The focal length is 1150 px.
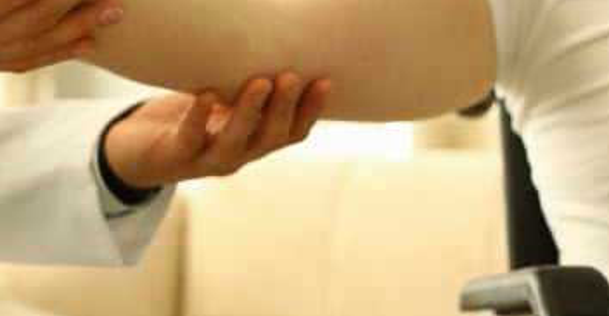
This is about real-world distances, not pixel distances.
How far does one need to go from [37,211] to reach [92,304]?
885mm

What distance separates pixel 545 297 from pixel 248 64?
297mm

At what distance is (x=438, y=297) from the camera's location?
5.94ft

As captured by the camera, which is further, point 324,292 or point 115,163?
point 324,292

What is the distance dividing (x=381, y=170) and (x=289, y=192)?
159 mm

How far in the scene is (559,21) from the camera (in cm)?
107

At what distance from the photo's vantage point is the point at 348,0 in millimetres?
992

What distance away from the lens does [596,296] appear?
0.82 m

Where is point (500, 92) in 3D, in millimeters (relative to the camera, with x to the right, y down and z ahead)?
(184, -62, 1119)

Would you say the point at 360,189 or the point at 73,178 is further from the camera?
the point at 360,189

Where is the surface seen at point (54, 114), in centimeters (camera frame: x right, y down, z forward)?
(-25, -4, 113)

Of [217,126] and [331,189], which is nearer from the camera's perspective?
[217,126]

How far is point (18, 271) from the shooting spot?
6.39 feet

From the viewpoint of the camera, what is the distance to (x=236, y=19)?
0.93 meters

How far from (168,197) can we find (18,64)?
314 mm

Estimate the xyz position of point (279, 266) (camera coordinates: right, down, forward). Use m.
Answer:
(-0.04, 0.18, 1.92)

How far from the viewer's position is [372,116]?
104 centimetres

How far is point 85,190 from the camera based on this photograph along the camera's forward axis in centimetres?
106

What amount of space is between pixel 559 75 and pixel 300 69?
256mm

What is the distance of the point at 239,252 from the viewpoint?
1.95 m
